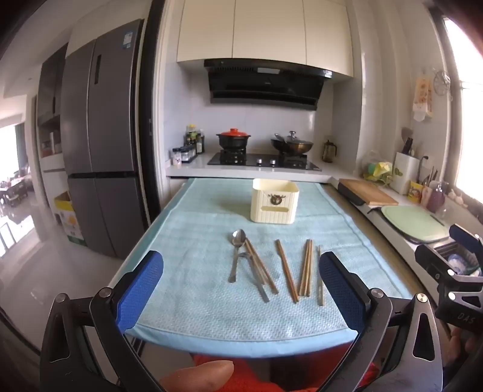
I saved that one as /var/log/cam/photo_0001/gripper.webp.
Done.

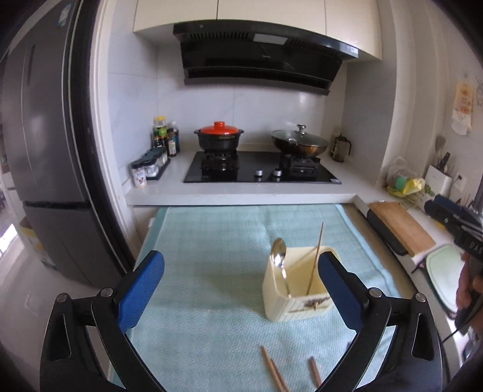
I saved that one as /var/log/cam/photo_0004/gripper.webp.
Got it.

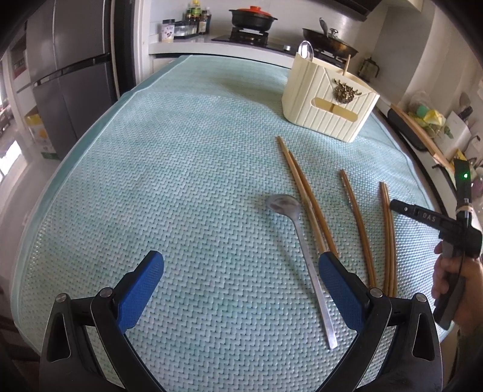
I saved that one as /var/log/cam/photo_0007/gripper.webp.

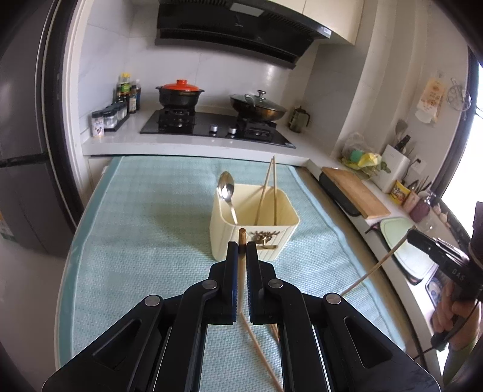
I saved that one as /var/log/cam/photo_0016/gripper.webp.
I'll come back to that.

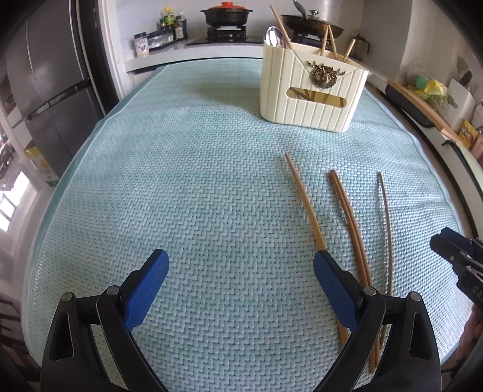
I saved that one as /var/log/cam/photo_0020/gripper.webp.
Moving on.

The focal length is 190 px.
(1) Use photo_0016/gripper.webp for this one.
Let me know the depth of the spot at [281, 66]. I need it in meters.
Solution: Roughly 1.01 metres from the viewpoint.
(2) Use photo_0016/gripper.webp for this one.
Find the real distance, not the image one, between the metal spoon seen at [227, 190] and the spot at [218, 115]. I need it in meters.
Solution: They're about 0.85 metres apart.
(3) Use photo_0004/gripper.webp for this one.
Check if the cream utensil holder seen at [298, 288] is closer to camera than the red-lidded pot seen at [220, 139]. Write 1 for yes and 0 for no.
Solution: 1
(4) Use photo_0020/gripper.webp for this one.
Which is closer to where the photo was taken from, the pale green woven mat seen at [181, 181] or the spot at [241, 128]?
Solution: the pale green woven mat seen at [181, 181]
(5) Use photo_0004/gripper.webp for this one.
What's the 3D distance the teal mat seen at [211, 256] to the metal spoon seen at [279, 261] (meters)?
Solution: That's roughly 0.22 metres.
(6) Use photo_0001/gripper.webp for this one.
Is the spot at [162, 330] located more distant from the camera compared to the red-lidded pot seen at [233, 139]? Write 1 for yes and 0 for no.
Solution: 0
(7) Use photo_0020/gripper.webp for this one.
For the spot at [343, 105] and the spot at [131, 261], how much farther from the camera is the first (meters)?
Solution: Estimated 0.08 metres.
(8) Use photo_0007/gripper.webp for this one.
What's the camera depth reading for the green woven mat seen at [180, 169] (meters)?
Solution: 0.21 metres.
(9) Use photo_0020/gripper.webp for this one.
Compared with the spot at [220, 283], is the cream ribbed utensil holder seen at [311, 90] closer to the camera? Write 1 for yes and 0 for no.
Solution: 0
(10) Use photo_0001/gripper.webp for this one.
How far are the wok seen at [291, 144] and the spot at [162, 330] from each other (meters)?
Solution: Straight line: 1.19 metres.
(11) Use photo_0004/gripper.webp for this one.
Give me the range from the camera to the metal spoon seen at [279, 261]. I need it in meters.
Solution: Estimated at 0.37 metres.
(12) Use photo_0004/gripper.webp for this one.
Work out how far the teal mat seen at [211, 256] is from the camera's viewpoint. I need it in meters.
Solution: About 0.52 metres from the camera.
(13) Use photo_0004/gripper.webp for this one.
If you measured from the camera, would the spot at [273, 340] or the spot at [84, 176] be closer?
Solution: The spot at [273, 340] is closer to the camera.
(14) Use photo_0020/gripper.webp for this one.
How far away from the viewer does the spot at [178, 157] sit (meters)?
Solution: It's about 0.23 metres away.
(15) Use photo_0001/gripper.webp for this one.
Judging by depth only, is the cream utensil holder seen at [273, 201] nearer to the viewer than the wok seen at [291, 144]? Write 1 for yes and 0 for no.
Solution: 1
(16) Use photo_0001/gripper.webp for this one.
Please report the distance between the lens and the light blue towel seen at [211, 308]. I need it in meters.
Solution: Roughly 0.33 metres.
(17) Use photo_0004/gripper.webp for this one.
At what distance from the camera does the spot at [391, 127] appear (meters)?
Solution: That's 0.66 metres.
